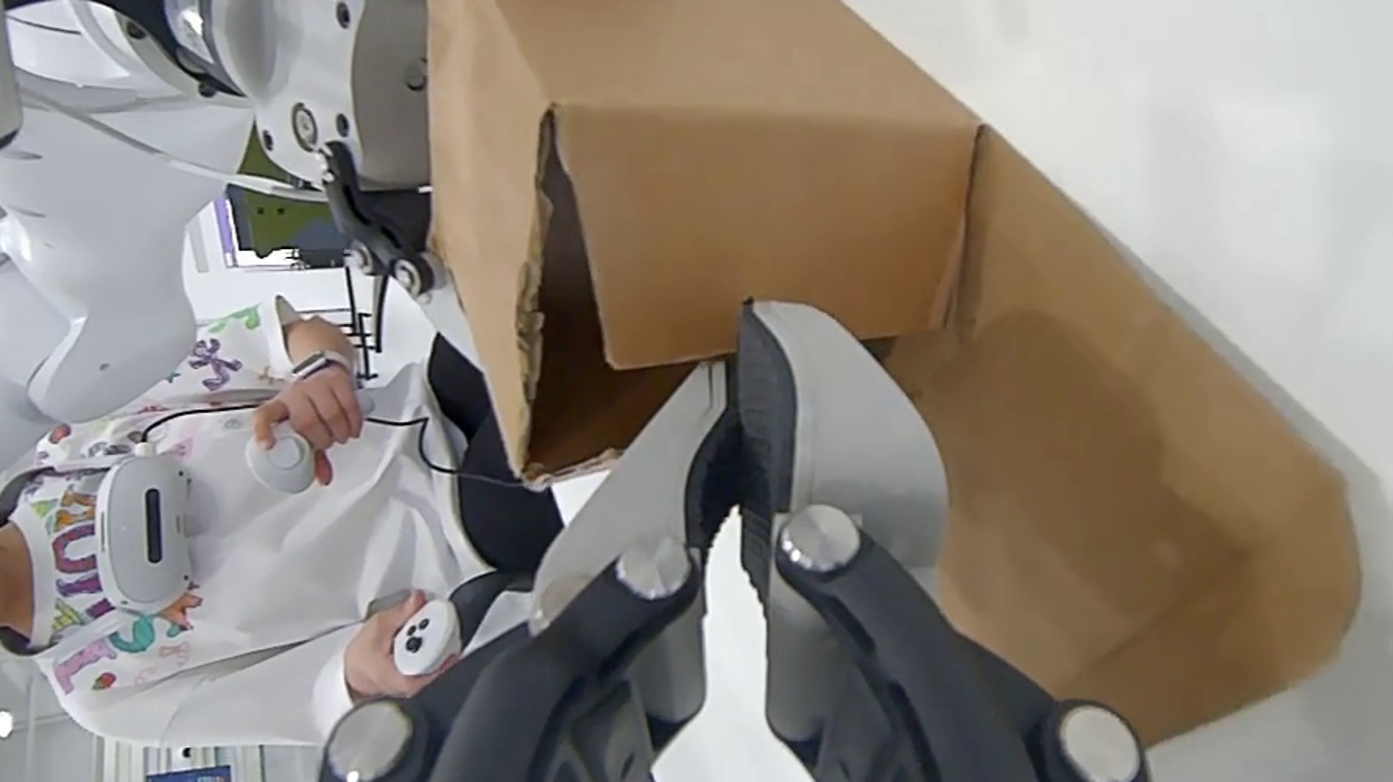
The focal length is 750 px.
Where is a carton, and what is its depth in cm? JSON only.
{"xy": [664, 131], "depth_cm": 10.9}
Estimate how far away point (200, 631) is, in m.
0.750
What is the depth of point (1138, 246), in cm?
11.5
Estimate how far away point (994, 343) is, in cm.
13.7
